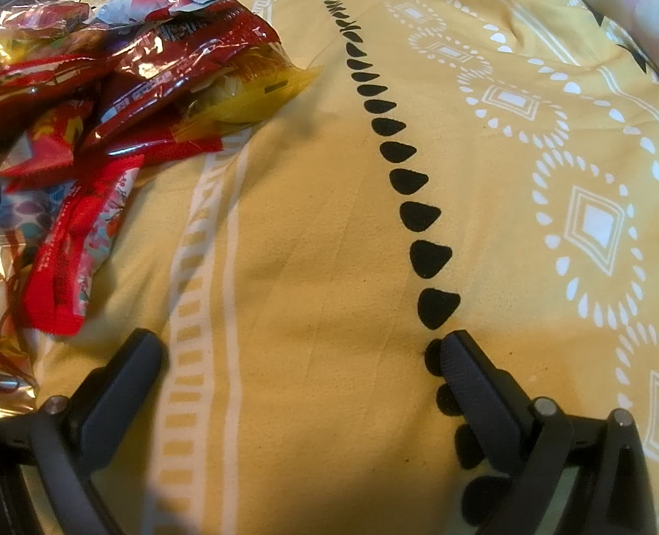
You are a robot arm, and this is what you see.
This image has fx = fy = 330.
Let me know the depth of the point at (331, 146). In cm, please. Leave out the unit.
14.3
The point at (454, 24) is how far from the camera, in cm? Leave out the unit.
26.4
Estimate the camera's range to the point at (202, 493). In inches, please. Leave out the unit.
2.8
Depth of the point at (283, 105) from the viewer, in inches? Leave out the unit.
6.1
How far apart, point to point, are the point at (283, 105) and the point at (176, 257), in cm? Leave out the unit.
9.7
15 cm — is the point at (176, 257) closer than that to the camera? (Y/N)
Y
